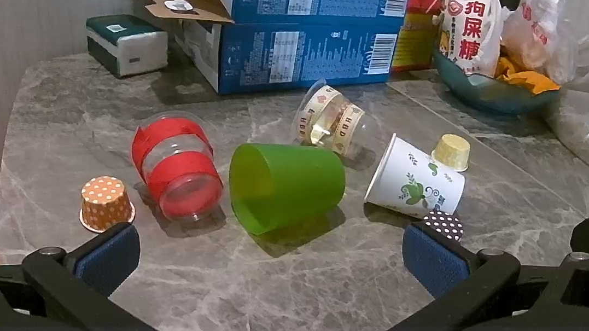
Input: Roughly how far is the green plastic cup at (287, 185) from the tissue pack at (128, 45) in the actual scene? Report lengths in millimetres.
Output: Around 361 mm.
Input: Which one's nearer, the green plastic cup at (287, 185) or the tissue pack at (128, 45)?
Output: The green plastic cup.
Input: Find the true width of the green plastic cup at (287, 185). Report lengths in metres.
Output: Around 0.096 m.
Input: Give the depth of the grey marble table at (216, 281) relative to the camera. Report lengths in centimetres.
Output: Around 27.4 cm.
